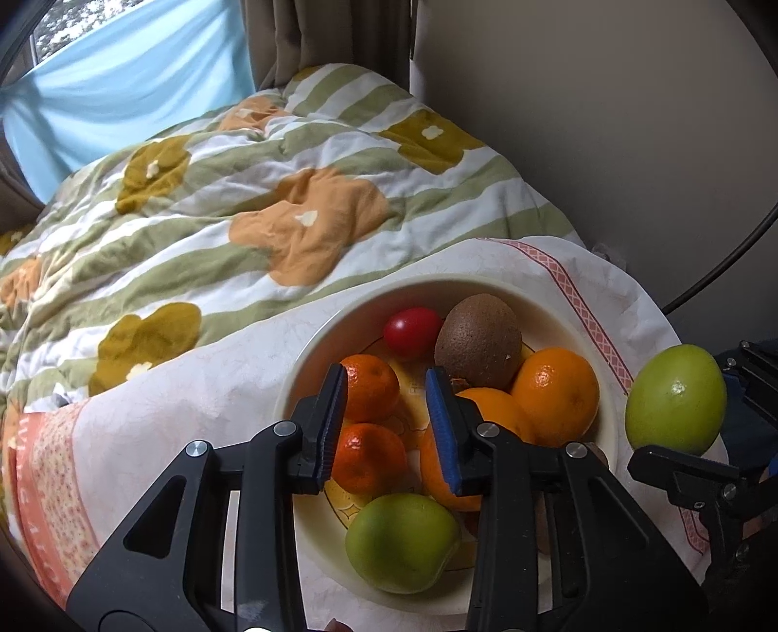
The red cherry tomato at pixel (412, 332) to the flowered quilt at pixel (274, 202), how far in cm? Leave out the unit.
46.7
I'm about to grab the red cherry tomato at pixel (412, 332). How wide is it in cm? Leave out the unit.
3.4
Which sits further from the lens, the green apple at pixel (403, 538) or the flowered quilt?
flowered quilt
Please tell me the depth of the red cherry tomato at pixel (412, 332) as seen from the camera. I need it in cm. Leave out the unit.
16.8
